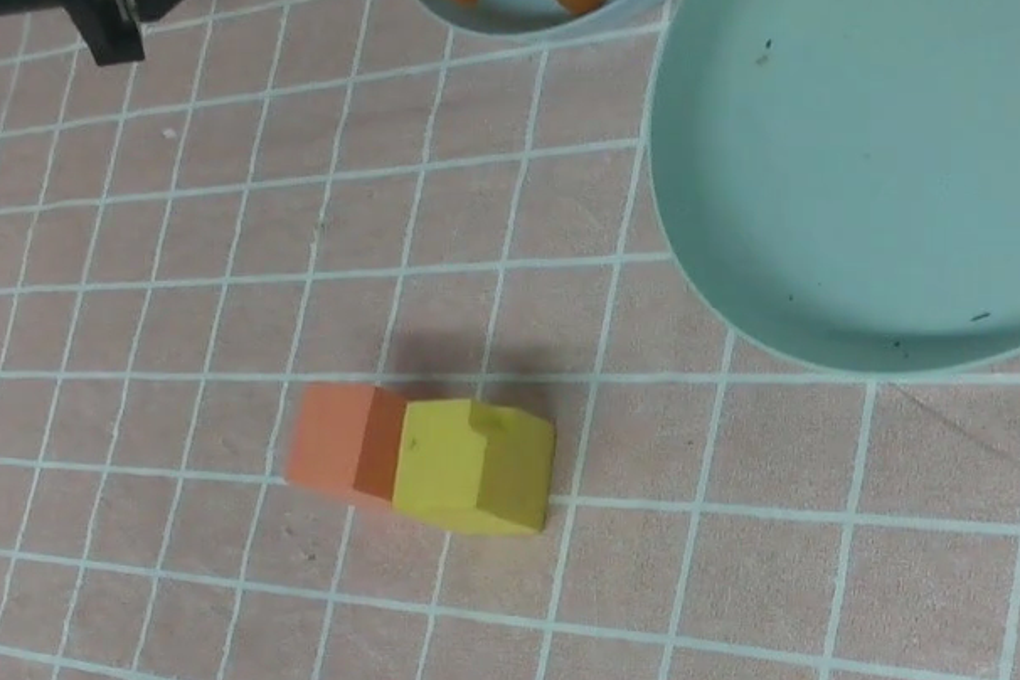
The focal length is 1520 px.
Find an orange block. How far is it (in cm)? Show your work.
Position in the image: (347, 438)
Endpoints: (336, 497), (353, 384)
Size in pixels = sqrt((353 - 336)^2 + (497 - 384)^2) = 114 px
Physical size ≈ 3.7 cm
Depth = focal length * physical size / size in pixels = 1520 * 3.7 / 114 = 49.3 cm
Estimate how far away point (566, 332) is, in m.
0.490
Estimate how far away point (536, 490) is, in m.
0.473
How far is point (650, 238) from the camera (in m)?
0.478
